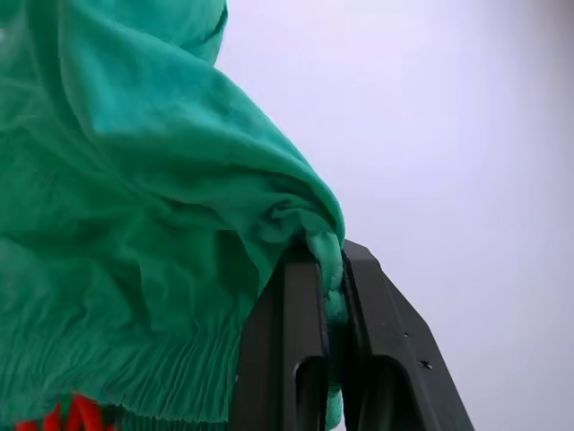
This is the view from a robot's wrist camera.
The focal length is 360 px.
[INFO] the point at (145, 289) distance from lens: 4.1 in
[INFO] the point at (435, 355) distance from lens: 2.4 in
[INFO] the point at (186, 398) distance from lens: 3.7 in
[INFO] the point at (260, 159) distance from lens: 3.2 in
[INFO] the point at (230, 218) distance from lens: 3.5 in
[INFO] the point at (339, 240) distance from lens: 3.1 in
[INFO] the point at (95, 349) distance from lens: 4.1 in
